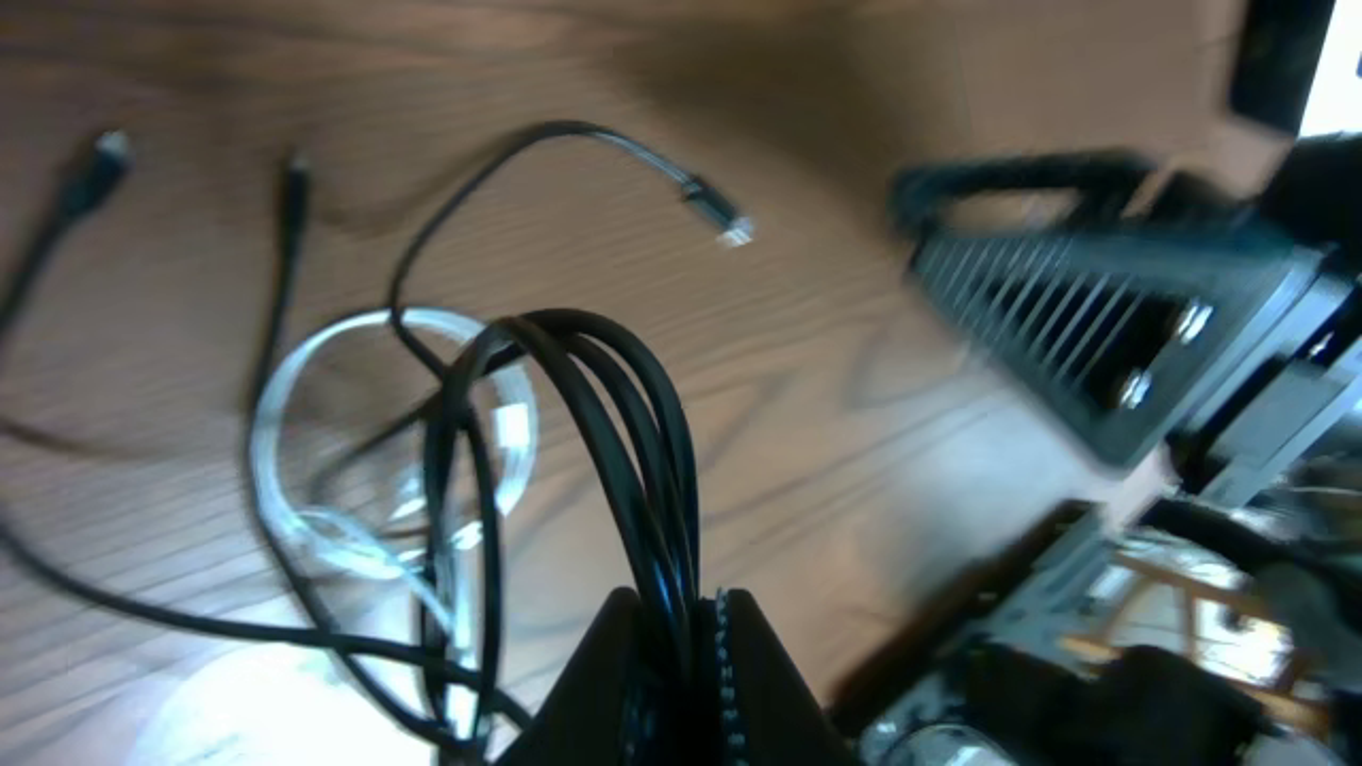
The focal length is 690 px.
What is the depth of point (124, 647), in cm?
22.5
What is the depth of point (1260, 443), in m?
0.16
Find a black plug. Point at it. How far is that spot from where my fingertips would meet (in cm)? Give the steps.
Where the fingertips would meet: at (679, 628), depth ~ 9.5 cm
Black plug: at (703, 194), depth ~ 34.6 cm
Forward = object depth - fingertip depth = 34.6 - 9.5 = 25.1 cm
Right of the fingertips ~ 1.0 cm
Down from the fingertips ~ -12.9 cm
Total distance = sqrt(forward**2 + right**2 + down**2) = sqrt(25.1**2 + 1.0**2 + (-12.9)**2) = 28.2 cm
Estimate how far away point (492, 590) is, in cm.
27.7
